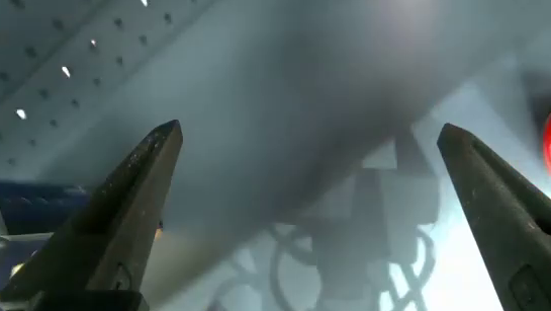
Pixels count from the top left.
[request] Estimate the distance from the camera to the point at (409, 163). A rough figure will do.
[reply] 18 centimeters
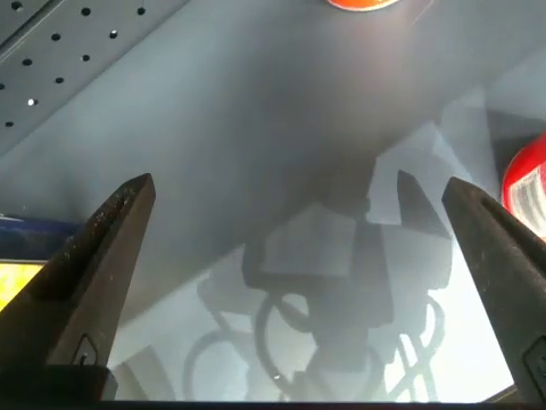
[request] Estimate the distance from the camera to the point at (35, 304). A rough figure will do.
[reply] 8 centimeters
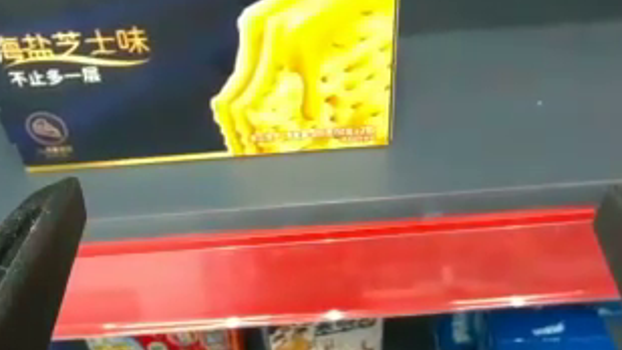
[request] Estimate the distance from the camera to the point at (47, 248). A rough figure will do.
[reply] 11 centimeters
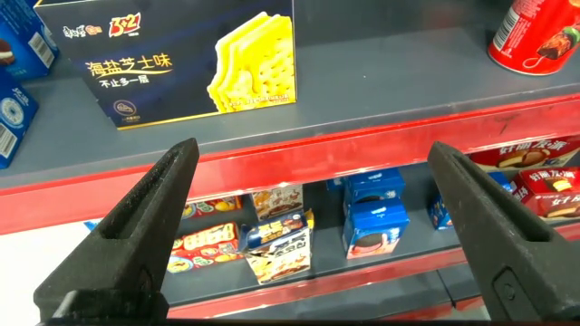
[request] Estimate the distance from the camera to the point at (32, 98). A rough figure will do.
[reply] 27 centimeters
